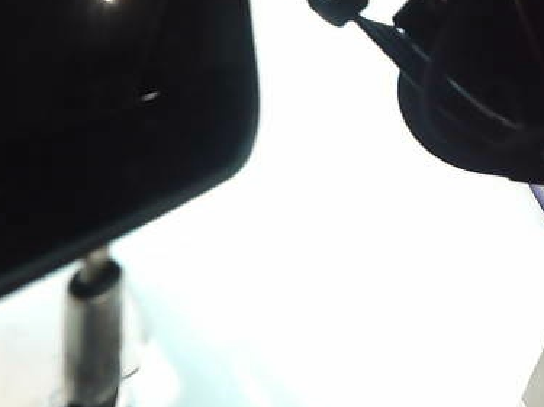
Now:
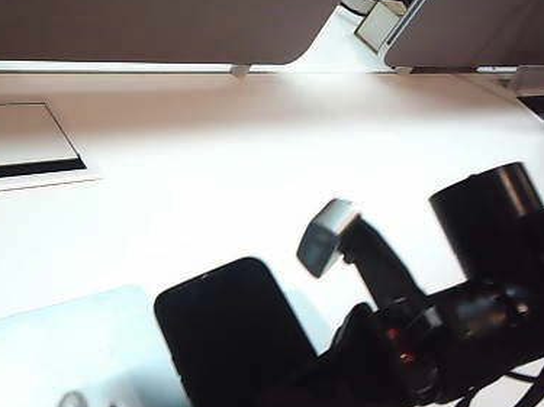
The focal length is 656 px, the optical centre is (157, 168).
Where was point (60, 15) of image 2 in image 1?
out of view
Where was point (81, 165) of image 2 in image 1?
out of view
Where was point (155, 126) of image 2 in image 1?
out of view
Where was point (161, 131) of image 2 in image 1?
out of view
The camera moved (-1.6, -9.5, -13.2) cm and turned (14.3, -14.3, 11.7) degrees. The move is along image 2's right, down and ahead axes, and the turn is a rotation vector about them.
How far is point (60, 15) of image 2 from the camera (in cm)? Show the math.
In image 1: out of view, so can't triangulate
Depth by eye ~ 61.7 cm
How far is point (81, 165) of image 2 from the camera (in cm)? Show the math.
In image 1: out of view, so can't triangulate
Depth by eye ~ 59.9 cm
